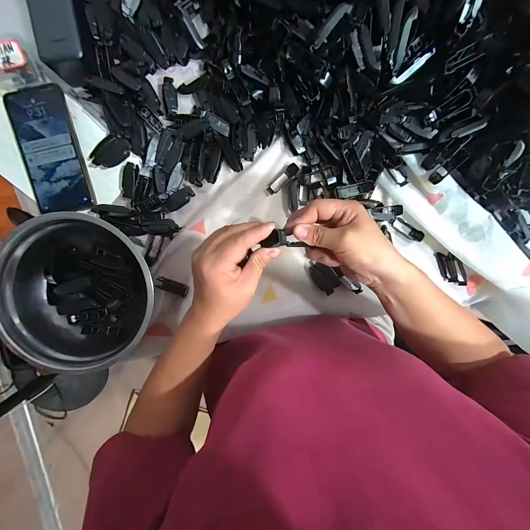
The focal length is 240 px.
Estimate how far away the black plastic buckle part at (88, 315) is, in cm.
35.7
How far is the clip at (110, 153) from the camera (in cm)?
33.6
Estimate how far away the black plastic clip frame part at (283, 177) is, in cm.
35.5
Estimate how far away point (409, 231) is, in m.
0.364
